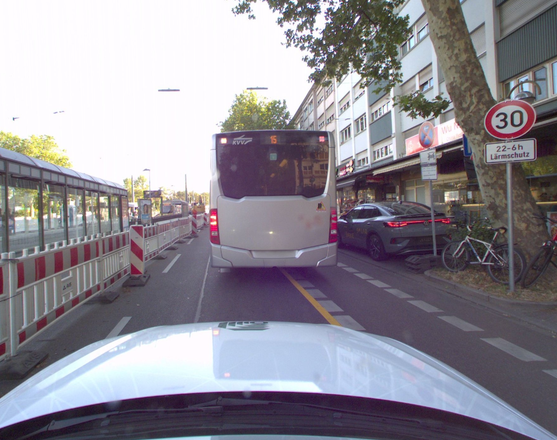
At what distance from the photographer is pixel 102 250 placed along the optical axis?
16.2 ft

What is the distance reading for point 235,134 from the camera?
230 inches

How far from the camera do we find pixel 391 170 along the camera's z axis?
19.6 metres

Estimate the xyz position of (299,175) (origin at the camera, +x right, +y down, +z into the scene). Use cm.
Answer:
(37, -86, 595)

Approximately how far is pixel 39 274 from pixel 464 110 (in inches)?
277

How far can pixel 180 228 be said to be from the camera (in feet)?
44.9

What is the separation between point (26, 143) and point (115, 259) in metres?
64.4

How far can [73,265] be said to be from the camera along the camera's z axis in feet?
12.9

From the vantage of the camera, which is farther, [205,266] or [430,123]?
[205,266]

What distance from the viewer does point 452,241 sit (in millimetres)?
6889

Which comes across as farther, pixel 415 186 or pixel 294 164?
pixel 415 186

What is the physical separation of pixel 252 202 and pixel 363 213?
490cm

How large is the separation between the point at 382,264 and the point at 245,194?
435 cm

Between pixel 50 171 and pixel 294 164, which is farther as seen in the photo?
pixel 50 171

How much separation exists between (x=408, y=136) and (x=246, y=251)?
1648 cm

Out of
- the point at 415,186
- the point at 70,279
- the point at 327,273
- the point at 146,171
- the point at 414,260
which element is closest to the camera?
the point at 70,279

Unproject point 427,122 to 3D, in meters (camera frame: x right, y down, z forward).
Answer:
(3.23, -2.14, 7.19)

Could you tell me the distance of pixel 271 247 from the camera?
595 cm

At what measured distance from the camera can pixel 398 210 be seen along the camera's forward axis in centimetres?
844

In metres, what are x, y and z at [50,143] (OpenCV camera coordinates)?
(-46.77, -15.35, 56.46)

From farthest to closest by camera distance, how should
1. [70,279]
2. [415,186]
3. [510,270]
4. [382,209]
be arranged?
[415,186], [382,209], [510,270], [70,279]

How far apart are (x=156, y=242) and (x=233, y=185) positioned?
175 inches

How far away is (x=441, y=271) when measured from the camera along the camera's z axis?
272 inches
